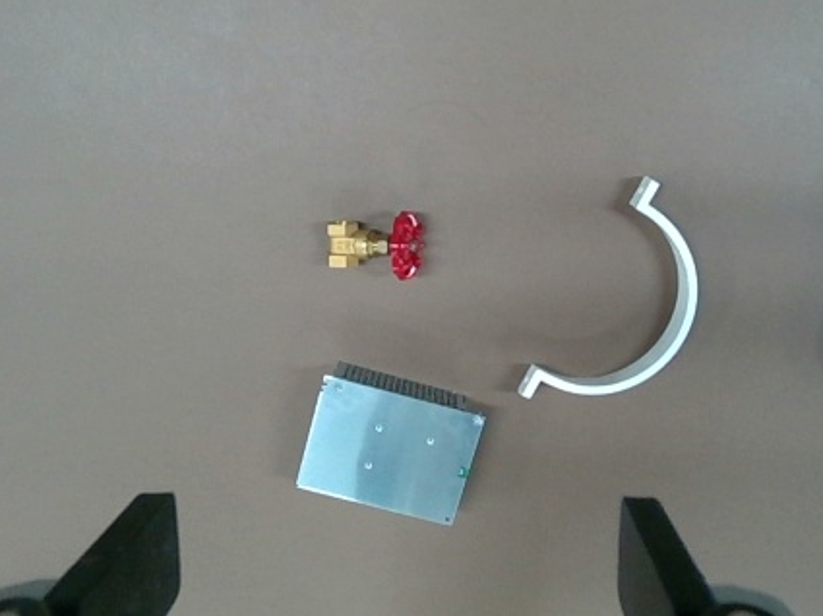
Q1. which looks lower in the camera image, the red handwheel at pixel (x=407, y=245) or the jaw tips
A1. the jaw tips

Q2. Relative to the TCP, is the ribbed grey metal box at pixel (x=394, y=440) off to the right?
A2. no

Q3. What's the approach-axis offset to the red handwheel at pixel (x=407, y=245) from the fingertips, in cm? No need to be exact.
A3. roughly 40 cm

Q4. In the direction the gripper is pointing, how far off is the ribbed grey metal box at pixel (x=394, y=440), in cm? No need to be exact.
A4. roughly 42 cm

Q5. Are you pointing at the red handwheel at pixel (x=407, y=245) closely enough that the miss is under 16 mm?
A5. no

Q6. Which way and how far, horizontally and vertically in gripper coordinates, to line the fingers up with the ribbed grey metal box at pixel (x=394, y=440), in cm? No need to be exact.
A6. left by 3 cm, then down by 12 cm

